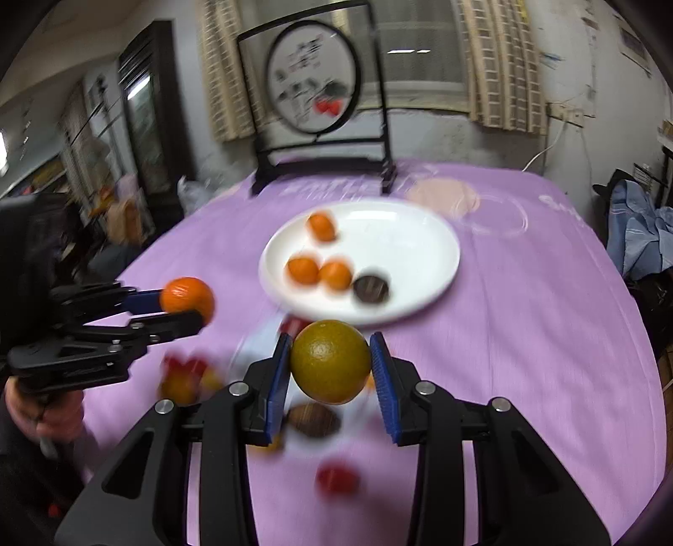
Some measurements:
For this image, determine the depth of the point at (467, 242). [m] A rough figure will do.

0.34 m.

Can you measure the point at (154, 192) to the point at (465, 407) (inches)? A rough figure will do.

82 in.

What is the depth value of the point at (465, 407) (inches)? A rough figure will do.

3 in.

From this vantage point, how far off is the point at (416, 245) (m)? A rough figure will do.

0.35 m.

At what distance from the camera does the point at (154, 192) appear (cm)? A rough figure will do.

150 cm.

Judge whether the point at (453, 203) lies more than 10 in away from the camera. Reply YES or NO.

YES.

